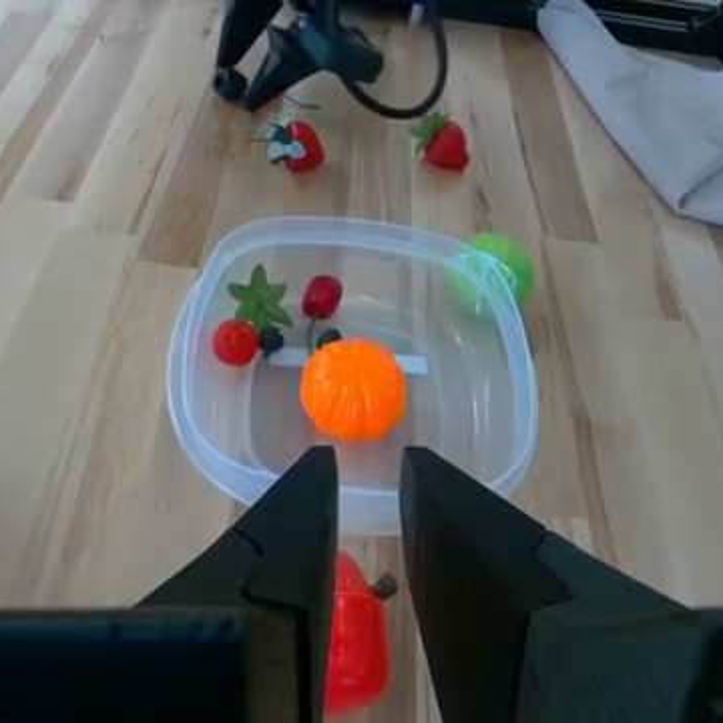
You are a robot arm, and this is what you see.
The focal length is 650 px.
If the image is read out row by row starting from the top, is the red fruit near (237, 344) reached before the strawberry near (442, 139)?
no

Moving the red fruit near (237, 344) away from the photo's centre by pushing: which side is the pusher on, right or left?
right

If the arm picks up objects in order from the right of the image to the left, which does it grab first, the red fruit near (237, 344) or the strawberry near (442, 139)?
the strawberry

Were the strawberry near (442, 139) dragged directly away from the gripper, would it drift right or left in this view?
right

